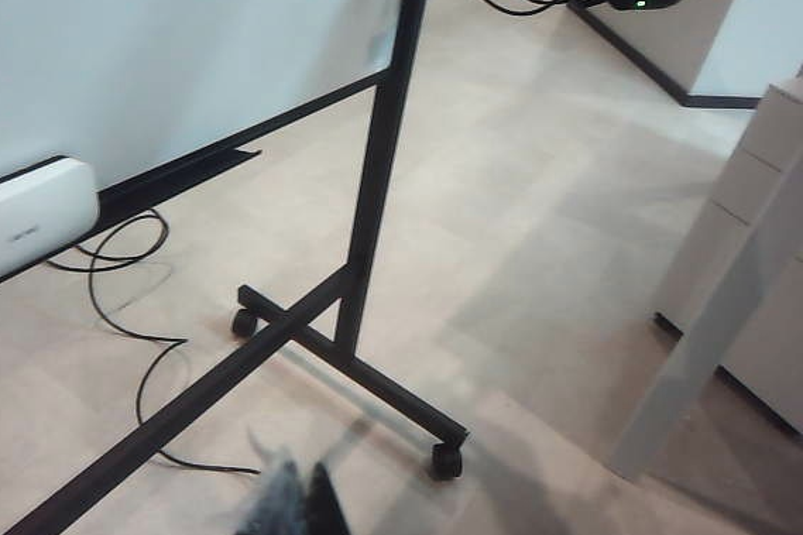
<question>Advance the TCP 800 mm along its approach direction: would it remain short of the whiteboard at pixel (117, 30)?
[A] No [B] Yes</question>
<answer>[A] No</answer>
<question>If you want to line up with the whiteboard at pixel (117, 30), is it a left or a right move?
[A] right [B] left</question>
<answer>[B] left</answer>
